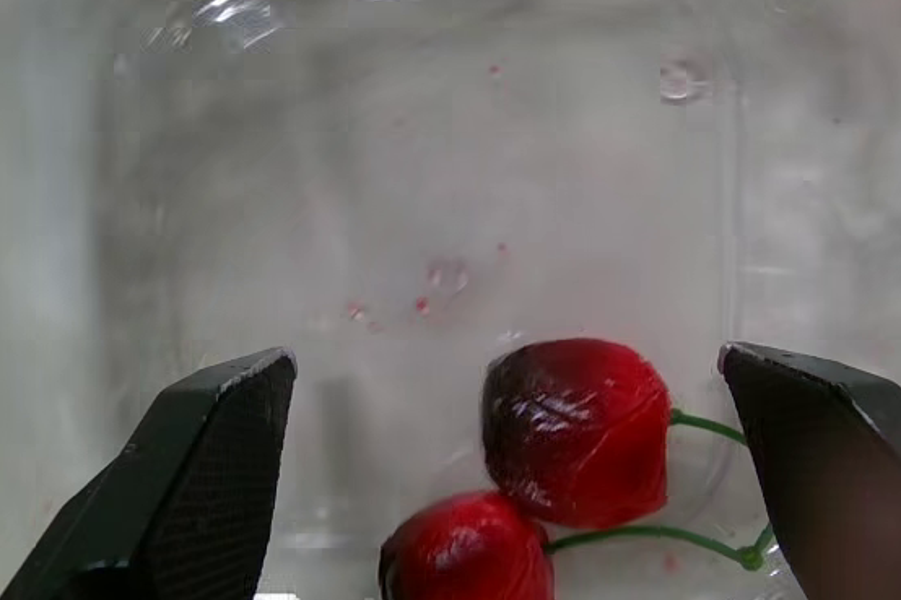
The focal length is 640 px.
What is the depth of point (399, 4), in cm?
10.9
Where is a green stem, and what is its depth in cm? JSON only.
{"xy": [709, 423], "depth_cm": 10.8}
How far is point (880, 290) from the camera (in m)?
0.110
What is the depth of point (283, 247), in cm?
11.4
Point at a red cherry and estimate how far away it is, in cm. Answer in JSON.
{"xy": [464, 566], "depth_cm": 9.3}
